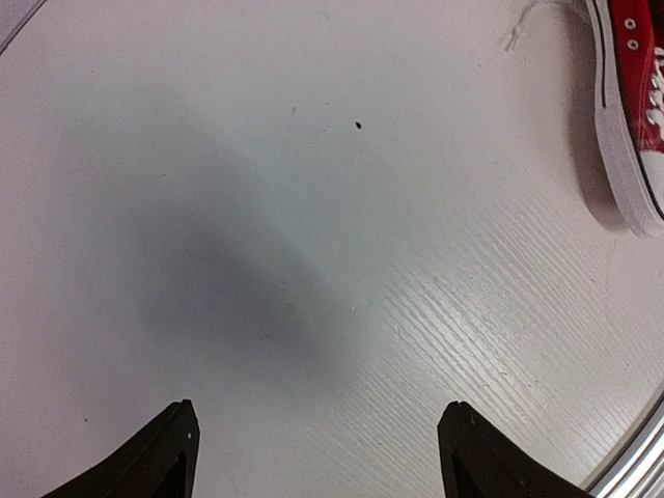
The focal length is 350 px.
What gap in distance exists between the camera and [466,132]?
0.683ft

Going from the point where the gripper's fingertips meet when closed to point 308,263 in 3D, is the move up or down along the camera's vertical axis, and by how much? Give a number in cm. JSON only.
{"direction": "up", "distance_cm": 4.0}

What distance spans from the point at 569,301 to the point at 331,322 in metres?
0.162

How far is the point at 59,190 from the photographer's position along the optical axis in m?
0.223

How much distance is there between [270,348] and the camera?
20.7cm

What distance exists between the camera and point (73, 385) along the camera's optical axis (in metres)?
0.213

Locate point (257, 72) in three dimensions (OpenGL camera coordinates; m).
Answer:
(-0.044, 0.115, -0.218)

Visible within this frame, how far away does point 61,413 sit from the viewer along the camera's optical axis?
0.213 m

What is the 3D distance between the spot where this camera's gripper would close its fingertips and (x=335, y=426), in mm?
126

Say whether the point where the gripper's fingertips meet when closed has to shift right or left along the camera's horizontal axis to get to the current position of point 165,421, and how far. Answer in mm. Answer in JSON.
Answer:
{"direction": "left", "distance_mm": 41}

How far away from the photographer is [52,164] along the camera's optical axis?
225mm

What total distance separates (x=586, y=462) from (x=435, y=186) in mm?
253

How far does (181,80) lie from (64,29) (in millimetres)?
173

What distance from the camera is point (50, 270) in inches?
8.64

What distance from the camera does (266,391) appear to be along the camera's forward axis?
0.206 m

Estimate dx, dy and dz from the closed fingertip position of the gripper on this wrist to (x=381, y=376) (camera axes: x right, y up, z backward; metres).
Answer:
(0.035, -0.029, -0.109)

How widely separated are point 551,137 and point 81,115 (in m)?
0.355

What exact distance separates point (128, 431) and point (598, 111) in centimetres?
41.5

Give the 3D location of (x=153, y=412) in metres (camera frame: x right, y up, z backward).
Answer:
(-0.119, -0.119, -0.209)

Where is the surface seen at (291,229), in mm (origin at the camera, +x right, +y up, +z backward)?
(-19, 8, -210)

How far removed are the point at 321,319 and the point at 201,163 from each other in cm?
12.4

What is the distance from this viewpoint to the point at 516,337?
0.199 m
